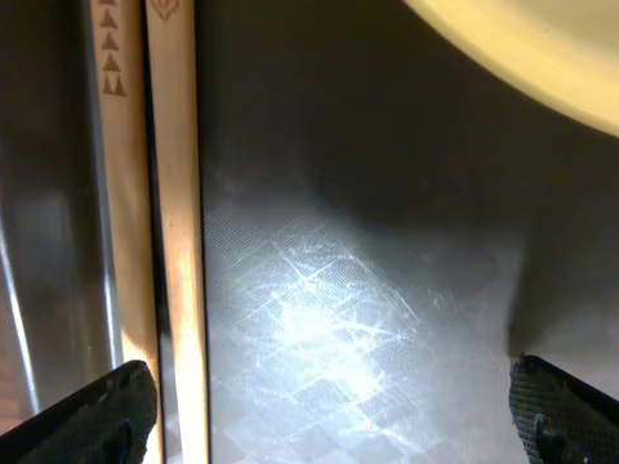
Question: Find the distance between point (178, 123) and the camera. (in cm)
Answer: 8.3 centimeters

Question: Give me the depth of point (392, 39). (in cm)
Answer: 7.4 centimeters

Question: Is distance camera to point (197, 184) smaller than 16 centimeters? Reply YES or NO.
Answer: YES

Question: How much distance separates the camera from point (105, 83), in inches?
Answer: 3.2 inches

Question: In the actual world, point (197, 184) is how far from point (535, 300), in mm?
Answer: 79 millimeters

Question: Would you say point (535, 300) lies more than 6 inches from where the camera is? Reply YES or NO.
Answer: NO

